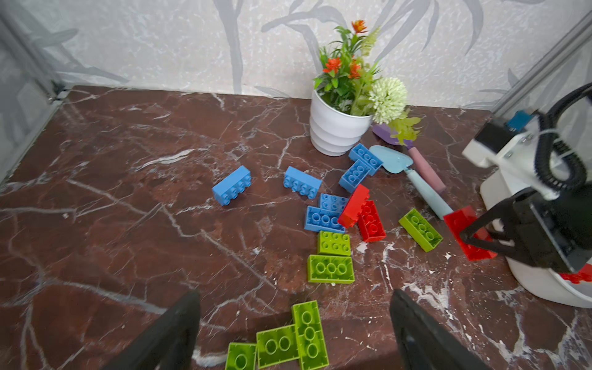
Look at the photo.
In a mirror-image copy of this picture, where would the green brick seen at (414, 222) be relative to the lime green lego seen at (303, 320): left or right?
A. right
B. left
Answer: B
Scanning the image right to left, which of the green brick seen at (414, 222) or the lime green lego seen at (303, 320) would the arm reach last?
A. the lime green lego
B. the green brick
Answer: A
